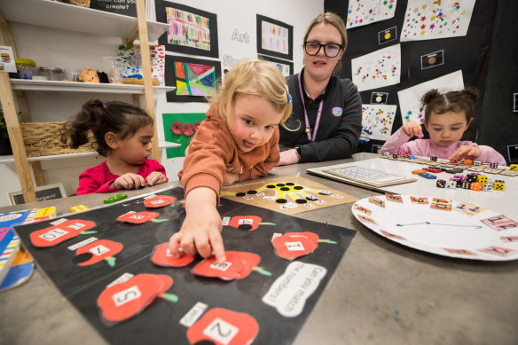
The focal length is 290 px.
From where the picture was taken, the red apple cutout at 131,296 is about 38 cm away.
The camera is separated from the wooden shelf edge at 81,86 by 120 cm.
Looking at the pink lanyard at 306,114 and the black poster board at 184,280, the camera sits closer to the black poster board.
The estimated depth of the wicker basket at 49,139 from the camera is 115 cm.
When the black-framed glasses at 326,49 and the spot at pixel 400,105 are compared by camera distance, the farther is the spot at pixel 400,105.
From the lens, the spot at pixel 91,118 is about 97 cm away.
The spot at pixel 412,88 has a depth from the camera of 159 cm.
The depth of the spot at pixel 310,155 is 99 cm.
